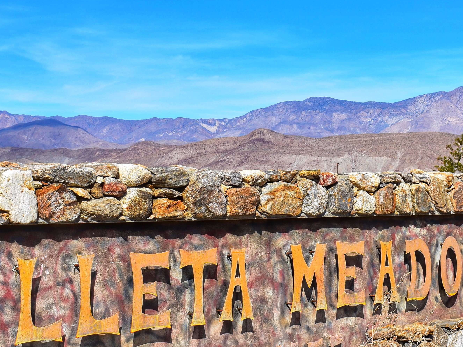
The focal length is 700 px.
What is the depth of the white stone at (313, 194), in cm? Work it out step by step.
Opposite edges: (307, 179), (307, 216)
Actual size ~ 31.4 cm
Apparent size = 216 - 179 = 37 px
Depth = focal length * actual size / apparent size = 700 * 31.4 / 37 = 594.1 cm
